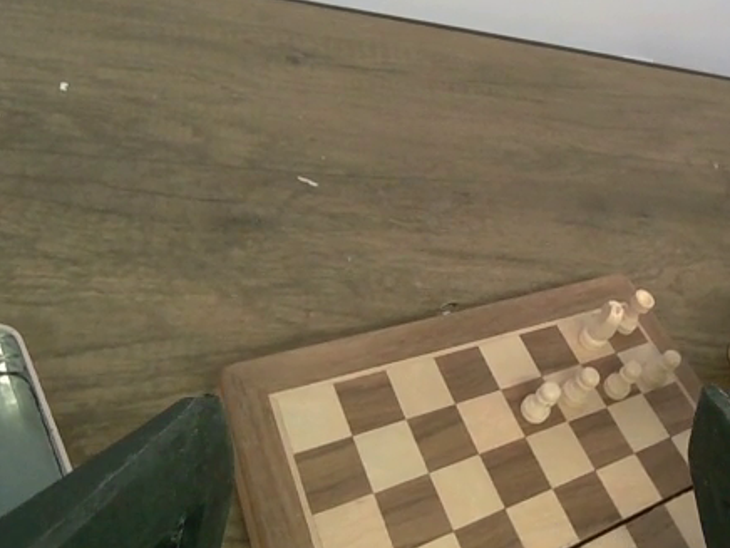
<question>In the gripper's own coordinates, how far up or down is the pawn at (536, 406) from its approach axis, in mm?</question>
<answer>189 mm down</answer>
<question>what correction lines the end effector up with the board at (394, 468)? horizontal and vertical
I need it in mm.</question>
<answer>33 mm left and 190 mm down</answer>
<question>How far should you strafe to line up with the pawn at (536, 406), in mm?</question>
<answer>43 mm right</answer>
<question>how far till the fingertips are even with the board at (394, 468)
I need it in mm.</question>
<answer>Roughly 166 mm</answer>
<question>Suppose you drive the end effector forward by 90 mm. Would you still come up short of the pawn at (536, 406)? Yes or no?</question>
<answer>Yes</answer>
